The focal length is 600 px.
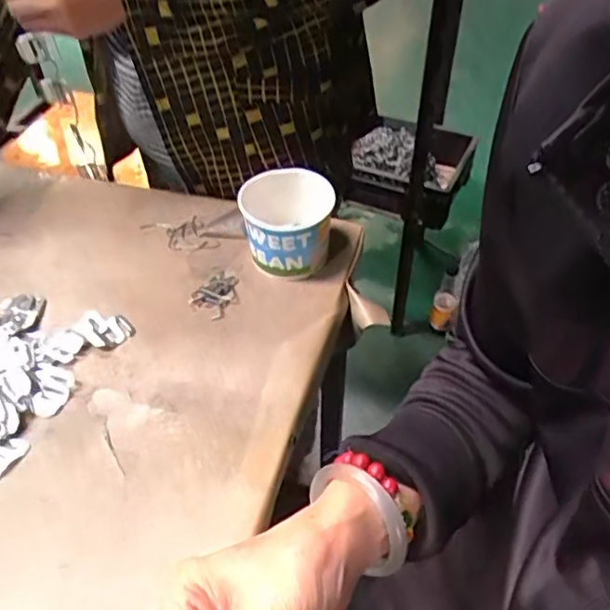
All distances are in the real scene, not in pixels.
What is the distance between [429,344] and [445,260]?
0.223 m

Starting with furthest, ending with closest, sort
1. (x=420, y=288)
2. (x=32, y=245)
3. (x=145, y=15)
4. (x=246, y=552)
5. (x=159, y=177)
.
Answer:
1. (x=420, y=288)
2. (x=159, y=177)
3. (x=32, y=245)
4. (x=145, y=15)
5. (x=246, y=552)

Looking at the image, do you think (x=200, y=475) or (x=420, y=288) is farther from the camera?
(x=420, y=288)

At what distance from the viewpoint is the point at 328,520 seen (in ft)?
0.966

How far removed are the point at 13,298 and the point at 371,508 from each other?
436mm

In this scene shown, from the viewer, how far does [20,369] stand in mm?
517

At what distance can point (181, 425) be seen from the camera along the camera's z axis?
0.489m

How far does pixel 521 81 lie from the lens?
9.97 inches

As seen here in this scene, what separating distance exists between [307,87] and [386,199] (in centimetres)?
77.2

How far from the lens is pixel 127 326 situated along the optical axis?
1.841 feet

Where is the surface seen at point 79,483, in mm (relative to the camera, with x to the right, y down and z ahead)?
(-173, 137, 463)

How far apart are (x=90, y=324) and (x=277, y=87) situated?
1.012 feet

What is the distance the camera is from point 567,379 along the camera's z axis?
0.283 meters

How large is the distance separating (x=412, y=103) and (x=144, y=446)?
2.856 ft

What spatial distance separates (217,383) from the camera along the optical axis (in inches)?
20.57

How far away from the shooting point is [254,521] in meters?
0.449

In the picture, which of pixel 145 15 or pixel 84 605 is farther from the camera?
pixel 145 15

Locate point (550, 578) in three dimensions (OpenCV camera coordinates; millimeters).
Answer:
(114, 127, 281)

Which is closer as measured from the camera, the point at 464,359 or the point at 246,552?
the point at 246,552

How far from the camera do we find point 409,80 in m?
1.078

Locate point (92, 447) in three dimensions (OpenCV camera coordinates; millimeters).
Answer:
(-169, 114, 481)

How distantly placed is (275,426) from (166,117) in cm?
36.8

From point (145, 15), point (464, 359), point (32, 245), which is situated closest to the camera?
point (464, 359)
